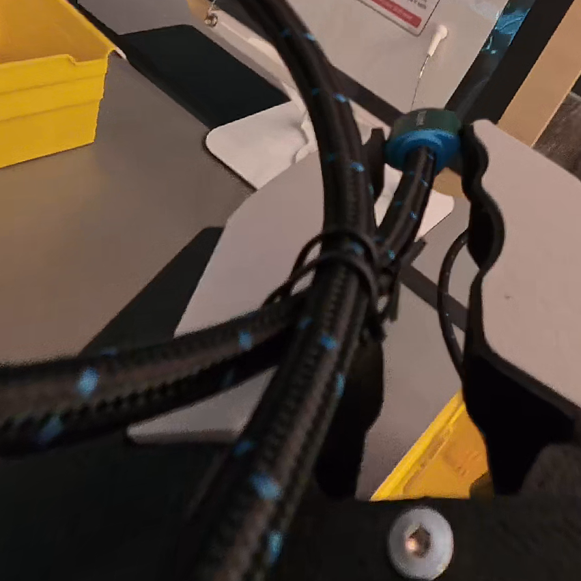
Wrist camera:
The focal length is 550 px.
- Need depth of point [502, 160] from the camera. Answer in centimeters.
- about 10.1cm
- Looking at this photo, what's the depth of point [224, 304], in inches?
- about 3.4in
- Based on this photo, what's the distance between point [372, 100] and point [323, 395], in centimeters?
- about 35.2cm
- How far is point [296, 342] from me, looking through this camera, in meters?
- about 0.072m
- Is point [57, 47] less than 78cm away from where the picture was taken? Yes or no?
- yes
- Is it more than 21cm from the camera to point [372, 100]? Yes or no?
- yes
